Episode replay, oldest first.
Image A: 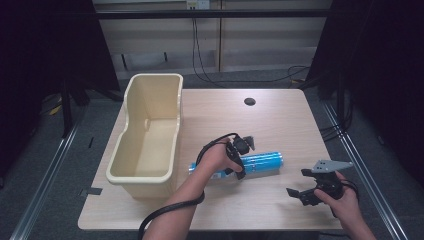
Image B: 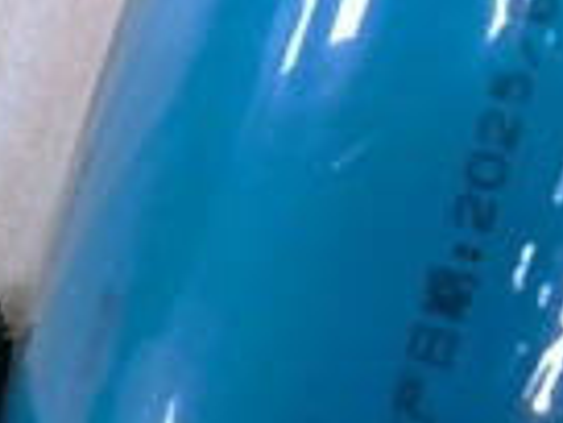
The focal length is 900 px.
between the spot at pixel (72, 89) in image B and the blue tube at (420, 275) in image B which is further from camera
spot at pixel (72, 89) in image B

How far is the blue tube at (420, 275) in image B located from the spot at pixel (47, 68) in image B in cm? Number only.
6.1

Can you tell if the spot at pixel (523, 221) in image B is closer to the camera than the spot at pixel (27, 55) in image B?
yes

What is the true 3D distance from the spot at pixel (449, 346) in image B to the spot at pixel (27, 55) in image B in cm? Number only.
6.5

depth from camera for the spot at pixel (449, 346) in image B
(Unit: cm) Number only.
5.7

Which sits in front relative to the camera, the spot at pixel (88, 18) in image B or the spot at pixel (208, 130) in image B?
spot at pixel (208, 130) in image B

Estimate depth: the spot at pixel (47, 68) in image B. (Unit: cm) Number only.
10.2

